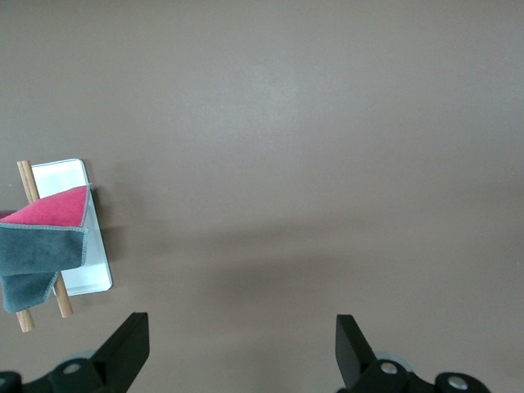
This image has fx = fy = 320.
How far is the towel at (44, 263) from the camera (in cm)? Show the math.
Actual span ≈ 14.8 cm
Endpoints: (44, 198), (44, 301)
Span in pixels = 301 - 198 = 103 px
Distance from the camera = focal length × actual span / span in pixels = 320 × 14.8 / 103 = 46.0 cm
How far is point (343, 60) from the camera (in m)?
0.511
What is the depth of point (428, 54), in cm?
50.8
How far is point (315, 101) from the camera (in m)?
0.521
